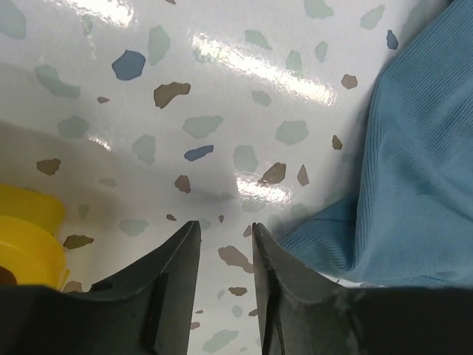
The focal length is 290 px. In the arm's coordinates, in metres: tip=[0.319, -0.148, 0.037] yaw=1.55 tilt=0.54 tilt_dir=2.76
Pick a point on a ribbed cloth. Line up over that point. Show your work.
Ribbed cloth: pixel (404, 233)
Spot straight below the gripper: (218, 207)
Error right in the picture ≈ 0.126 m
Error up in the picture ≈ -0.025 m
Picture right, in the arm's axes = (cos(yaw), sin(yaw)) = (cos(1.55), sin(1.55)) = (0.021, 1.000)
Picture up, in the arm's axes = (-sin(yaw), cos(yaw)) = (-1.000, 0.021)
Move = error right × picture right + error up × picture up = 0.126 × (0.021, 1.000) + (-0.025) × (-1.000, 0.021) = (0.028, 0.125) m
Target = tip + move = (0.319, -0.148) + (0.028, 0.125) = (0.347, -0.023) m
Distance to move = √(0.028² + 0.125²) = 0.128 m
Lined up already (within 0.02 m)? 0.128 ≥ 0.02, so no
